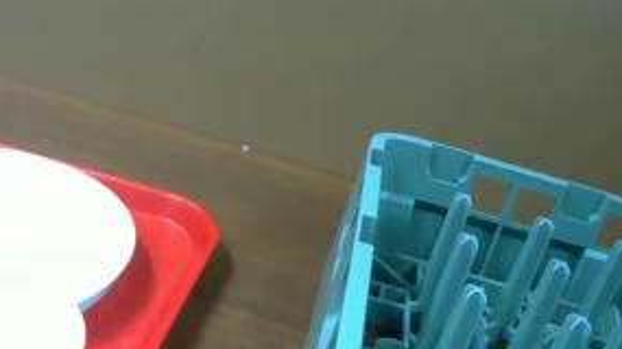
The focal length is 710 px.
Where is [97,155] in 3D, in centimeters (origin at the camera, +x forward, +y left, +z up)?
(56.0, 16.2, 1.4)

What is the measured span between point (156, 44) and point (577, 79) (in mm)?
355

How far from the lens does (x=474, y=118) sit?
0.595 metres

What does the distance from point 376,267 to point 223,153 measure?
20.0 cm

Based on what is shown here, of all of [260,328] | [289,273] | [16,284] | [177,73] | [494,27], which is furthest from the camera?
[177,73]

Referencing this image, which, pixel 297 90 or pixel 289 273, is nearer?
pixel 289 273

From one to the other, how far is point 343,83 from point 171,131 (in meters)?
0.158

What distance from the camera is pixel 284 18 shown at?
1.940 ft

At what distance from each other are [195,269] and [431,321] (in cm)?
14.3

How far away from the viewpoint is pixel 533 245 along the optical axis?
421 mm

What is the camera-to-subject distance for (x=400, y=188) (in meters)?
0.479

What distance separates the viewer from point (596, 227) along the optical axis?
46.8 cm

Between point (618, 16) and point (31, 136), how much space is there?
0.466m

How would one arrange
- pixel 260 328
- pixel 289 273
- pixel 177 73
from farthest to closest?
pixel 177 73 → pixel 289 273 → pixel 260 328

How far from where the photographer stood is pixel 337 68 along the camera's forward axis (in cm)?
60.0

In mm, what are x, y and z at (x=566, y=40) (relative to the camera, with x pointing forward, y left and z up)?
(556, -206, 108)

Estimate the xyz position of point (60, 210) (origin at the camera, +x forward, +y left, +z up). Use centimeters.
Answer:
(46.1, 15.7, -2.3)

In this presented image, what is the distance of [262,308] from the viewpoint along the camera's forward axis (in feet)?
1.426

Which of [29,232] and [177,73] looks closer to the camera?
[29,232]

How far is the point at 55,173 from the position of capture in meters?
0.479

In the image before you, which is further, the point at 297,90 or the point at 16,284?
the point at 297,90

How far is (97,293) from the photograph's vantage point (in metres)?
0.384

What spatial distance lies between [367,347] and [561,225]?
0.172 metres
